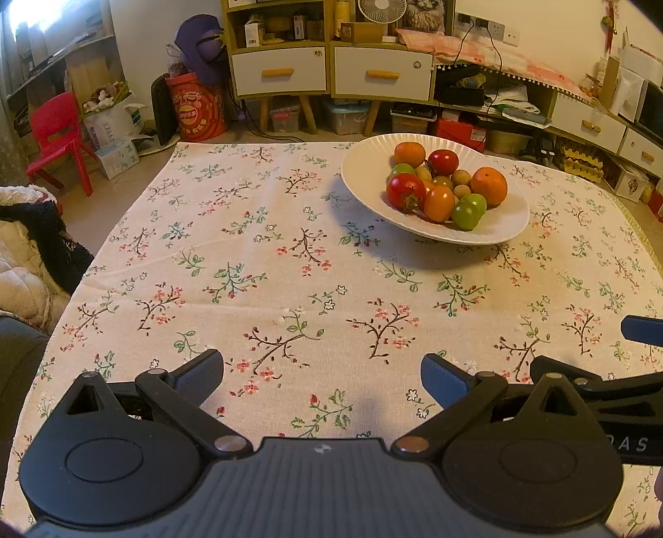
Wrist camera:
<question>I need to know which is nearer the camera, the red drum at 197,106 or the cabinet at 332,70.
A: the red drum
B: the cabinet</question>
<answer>B</answer>
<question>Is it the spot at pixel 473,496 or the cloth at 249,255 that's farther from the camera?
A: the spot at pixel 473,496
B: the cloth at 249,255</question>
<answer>B</answer>
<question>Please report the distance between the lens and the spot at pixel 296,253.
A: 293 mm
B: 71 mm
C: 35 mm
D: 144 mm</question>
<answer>A</answer>
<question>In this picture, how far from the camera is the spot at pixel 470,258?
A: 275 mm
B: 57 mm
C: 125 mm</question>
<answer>A</answer>
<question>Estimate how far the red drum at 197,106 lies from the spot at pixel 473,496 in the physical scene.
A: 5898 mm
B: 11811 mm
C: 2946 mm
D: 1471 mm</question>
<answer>D</answer>
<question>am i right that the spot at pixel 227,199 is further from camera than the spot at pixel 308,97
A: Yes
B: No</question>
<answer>B</answer>
